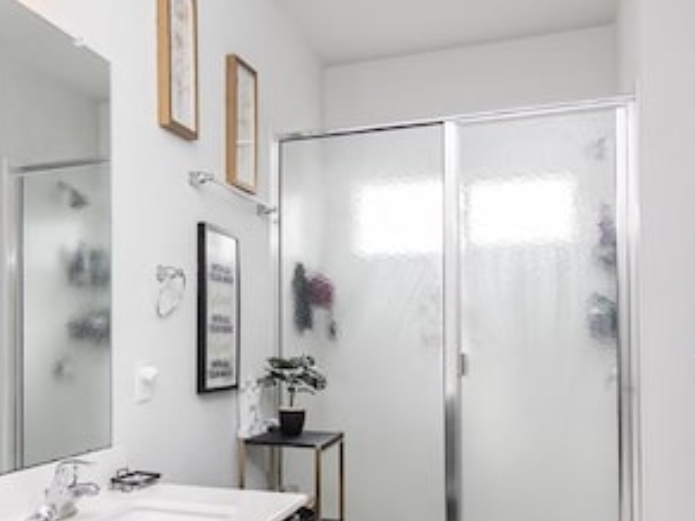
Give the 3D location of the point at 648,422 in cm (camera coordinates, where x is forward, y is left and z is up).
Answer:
(245, -110, -61)

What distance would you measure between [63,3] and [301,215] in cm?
155

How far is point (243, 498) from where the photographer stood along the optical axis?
1555 mm

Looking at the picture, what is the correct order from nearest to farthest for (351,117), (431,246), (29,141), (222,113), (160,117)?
(29,141)
(160,117)
(222,113)
(431,246)
(351,117)

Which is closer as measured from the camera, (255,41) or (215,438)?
(215,438)

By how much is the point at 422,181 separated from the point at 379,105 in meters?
1.01

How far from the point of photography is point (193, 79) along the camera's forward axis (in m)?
2.20

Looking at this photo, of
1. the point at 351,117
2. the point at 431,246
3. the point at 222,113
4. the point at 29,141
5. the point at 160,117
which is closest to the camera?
the point at 29,141

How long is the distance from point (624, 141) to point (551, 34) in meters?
1.10

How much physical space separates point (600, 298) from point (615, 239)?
239mm

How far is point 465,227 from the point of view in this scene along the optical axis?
2.85 metres

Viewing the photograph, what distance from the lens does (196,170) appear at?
223cm

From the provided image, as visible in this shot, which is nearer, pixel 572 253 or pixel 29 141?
pixel 29 141

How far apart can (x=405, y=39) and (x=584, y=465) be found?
226 centimetres

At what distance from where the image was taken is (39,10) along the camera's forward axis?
154cm

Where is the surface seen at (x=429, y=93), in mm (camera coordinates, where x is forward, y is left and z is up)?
(3726, -428, 890)

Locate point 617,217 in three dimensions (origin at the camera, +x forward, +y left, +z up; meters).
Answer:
(2.69, -1.05, 0.15)

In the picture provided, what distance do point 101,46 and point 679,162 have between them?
6.60ft

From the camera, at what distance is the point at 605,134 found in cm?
275

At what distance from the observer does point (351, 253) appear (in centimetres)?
297

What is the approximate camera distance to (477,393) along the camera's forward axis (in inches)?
109

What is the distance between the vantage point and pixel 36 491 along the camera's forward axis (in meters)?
1.40

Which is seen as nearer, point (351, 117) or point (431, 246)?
point (431, 246)
